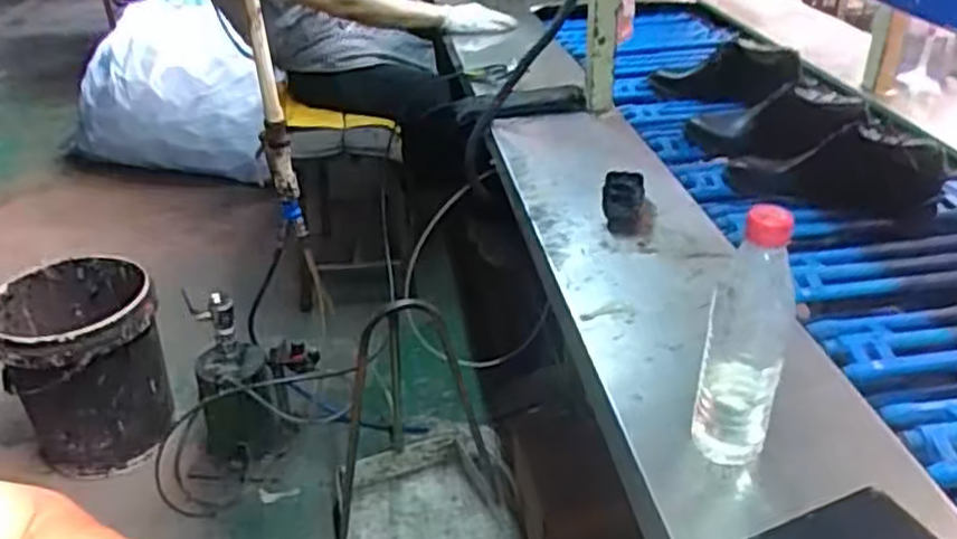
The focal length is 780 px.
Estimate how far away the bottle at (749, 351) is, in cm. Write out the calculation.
Endpoints: (777, 204), (716, 464)
True size ~ 20.8 cm
Size in the image = sqrt((777 - 716)**2 + (464 - 204)**2) = 267 px
Distance from the camera = focal length * true size / size in the image = 780 * 20.8 / 267 = 60.8 cm
